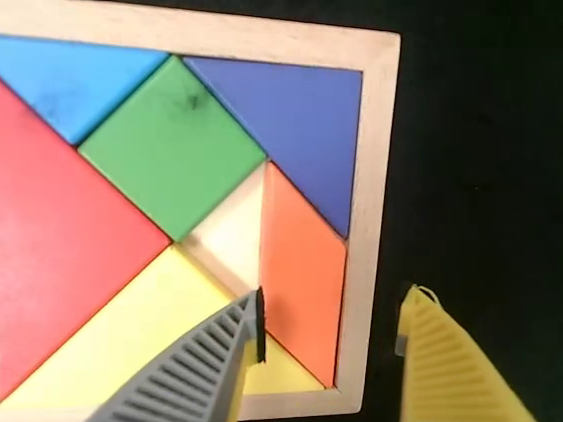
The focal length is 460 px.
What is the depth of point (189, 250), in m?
0.14
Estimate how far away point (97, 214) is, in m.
0.12
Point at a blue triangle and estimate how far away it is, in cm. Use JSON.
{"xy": [297, 110], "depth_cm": 13.0}
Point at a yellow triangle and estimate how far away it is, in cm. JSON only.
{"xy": [282, 374], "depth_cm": 14.9}
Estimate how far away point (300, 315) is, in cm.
14.5
